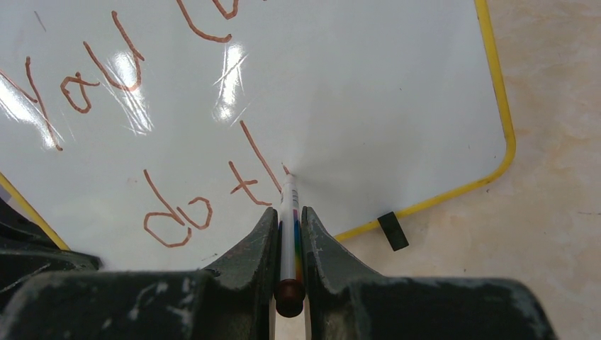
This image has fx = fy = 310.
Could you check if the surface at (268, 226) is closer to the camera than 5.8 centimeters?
No.
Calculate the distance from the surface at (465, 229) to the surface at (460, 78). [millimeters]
115
